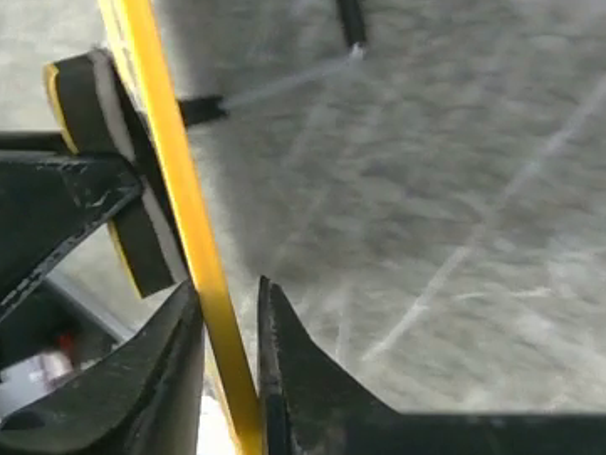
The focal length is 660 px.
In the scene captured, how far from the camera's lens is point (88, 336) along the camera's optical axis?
1.917 feet

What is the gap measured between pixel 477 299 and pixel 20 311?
43.7 centimetres

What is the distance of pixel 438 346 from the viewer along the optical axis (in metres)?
0.34

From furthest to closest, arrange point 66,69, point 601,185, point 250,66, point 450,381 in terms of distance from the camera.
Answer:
point 250,66 > point 450,381 > point 601,185 > point 66,69

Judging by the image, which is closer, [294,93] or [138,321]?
[294,93]

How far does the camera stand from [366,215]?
350 mm

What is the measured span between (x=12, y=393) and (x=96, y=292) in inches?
10.54

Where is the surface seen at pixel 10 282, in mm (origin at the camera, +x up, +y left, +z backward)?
(-16, 84, -185)

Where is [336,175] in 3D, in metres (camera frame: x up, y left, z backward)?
(0.028, -0.017, -0.354)

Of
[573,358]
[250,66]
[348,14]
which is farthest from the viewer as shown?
[250,66]

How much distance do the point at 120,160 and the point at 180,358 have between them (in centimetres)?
9.4

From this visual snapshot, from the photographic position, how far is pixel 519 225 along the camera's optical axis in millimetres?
296

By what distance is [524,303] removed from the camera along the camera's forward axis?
305mm

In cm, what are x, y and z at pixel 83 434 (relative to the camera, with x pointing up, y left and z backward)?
(-2.0, 2.1, -6.3)

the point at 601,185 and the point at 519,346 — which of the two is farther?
the point at 519,346

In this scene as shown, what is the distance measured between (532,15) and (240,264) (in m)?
0.23

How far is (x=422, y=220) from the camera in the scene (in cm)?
32.8

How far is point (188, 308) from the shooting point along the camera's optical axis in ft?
0.40

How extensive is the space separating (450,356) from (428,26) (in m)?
0.16

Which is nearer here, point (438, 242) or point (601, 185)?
point (601, 185)

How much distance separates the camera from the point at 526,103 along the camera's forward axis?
279 mm

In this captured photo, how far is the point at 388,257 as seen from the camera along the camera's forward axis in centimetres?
34.8

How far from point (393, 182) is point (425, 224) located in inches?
1.02
